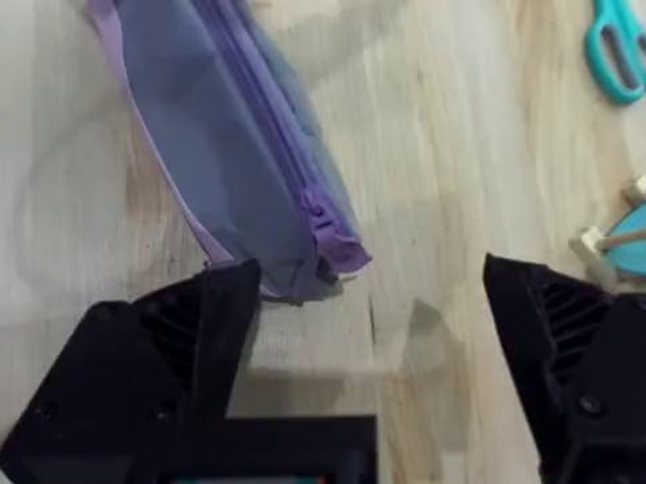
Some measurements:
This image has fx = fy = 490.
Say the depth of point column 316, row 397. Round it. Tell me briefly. It's roughly 0.29 meters from the lens.
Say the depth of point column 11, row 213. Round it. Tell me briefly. It's roughly 0.28 meters from the lens.
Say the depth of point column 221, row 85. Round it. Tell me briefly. It's roughly 0.22 meters from the lens.
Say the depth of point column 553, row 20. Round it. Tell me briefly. It's roughly 0.38 meters from the lens.
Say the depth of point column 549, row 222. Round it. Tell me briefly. It's roughly 0.34 meters from the lens.
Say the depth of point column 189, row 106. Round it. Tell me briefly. It's roughly 0.24 meters from the lens.
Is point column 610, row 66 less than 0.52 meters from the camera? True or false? true
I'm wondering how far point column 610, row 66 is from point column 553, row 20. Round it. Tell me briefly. It comes to 0.06 meters.
